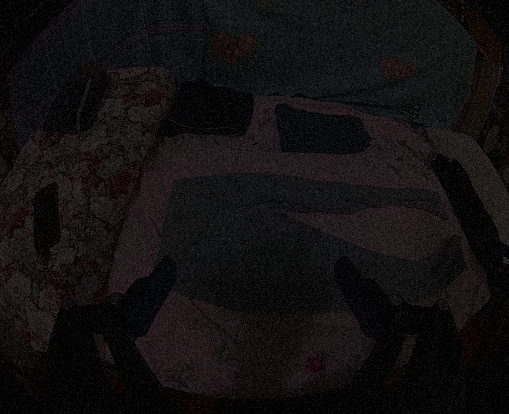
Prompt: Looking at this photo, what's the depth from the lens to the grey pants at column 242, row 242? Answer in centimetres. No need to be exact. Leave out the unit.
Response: 33

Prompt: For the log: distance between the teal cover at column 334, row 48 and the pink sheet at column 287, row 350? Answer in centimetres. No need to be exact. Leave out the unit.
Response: 77

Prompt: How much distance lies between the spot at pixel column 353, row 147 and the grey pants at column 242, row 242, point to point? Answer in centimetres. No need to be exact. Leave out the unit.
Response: 39

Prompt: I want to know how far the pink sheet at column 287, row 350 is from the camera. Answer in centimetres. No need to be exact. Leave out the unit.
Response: 22

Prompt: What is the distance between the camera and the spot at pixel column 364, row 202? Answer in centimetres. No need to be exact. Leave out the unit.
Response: 38

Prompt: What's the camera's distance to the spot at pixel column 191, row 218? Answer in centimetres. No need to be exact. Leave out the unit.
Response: 34

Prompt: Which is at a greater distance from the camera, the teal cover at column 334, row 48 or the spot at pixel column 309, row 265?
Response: teal cover at column 334, row 48

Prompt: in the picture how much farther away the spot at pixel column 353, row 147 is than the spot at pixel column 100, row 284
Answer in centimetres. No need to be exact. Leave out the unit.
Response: 22

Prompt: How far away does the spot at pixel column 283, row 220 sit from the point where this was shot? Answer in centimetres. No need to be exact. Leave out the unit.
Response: 35

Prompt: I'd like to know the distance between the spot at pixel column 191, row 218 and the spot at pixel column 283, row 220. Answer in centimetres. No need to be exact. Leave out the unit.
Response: 17

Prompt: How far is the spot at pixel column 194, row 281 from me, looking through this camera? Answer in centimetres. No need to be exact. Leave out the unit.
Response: 28

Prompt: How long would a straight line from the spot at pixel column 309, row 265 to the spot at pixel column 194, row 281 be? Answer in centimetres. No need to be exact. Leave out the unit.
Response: 19

